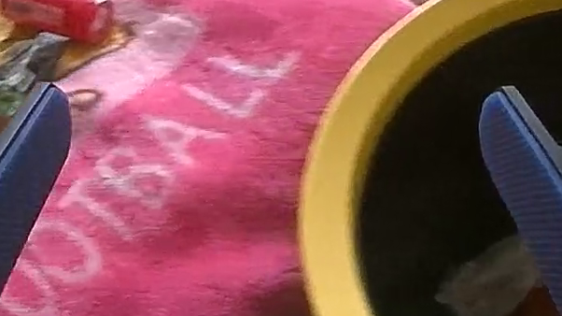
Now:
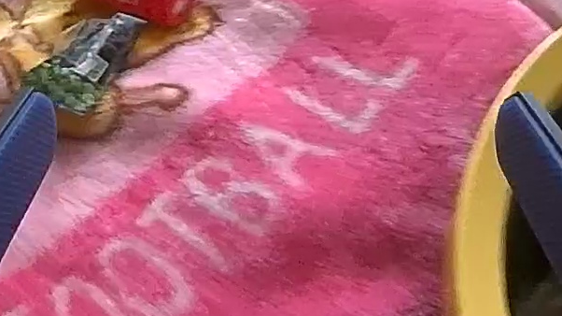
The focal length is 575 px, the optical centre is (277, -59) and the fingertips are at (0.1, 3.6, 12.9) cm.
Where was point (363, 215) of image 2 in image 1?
[245, 186]
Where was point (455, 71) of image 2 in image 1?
[332, 60]
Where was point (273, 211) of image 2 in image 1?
[168, 187]
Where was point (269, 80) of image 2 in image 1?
[171, 80]
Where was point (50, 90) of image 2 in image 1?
out of view
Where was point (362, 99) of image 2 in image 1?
[248, 89]
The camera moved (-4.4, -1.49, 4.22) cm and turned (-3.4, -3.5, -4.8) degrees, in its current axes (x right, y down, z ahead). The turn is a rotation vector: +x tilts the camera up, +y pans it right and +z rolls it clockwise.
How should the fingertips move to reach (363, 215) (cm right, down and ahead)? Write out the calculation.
Same point in image 1: (245, 186)
Lens distortion: too large to triangulate
Depth ≈ 21.8 cm
Right of the camera ≈ 3.6 cm
Down from the camera ≈ 11.4 cm
From the fingertips = (right, down, depth) - fingertips = (3.6, 11.4, 21.8) - (0.1, 3.6, 12.9) = (3.5, 7.8, 8.9) cm
Would the fingertips close on that exact spot? no
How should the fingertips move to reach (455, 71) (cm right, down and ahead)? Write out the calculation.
Same point in image 1: (332, 60)
Lens distortion: too large to triangulate
Depth ≈ 27.3 cm
Right of the camera ≈ 8.9 cm
Down from the camera ≈ 6.5 cm
From the fingertips = (right, down, depth) - fingertips = (8.9, 6.5, 27.3) - (0.1, 3.6, 12.9) = (8.8, 2.9, 14.4) cm
Would the fingertips close on that exact spot? no
